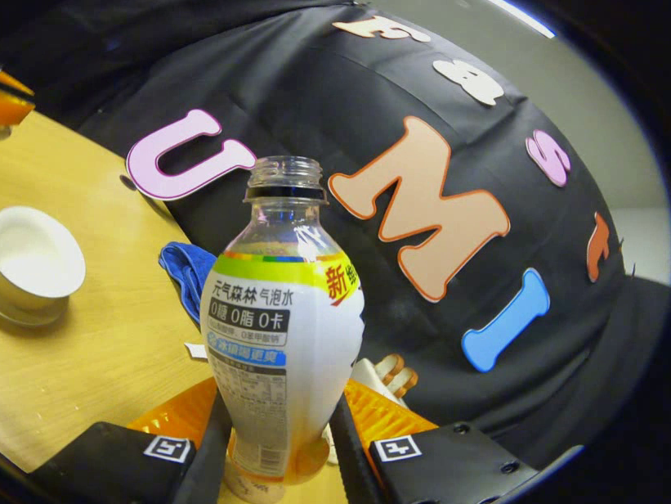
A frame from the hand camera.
<question>Tell me the distance from the camera to point (255, 360). Answer in mm. Answer in JSON.</question>
<answer>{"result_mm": 72}</answer>
<question>Which is nearer to us in this shot, point (389, 386) or point (207, 153)? Answer in JSON.</question>
<answer>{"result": "point (389, 386)"}</answer>
<question>Which is closest to the camera between point (350, 148) and point (310, 424)? Answer in JSON.</question>
<answer>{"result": "point (310, 424)"}</answer>
<question>Point (207, 153) from point (350, 148), distance in mm? Answer in JSON.</question>
<answer>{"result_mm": 374}</answer>
<question>I'm wondering how far point (255, 360) is from point (324, 316). Answer in mm. Answer in JSON.</question>
<answer>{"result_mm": 27}</answer>
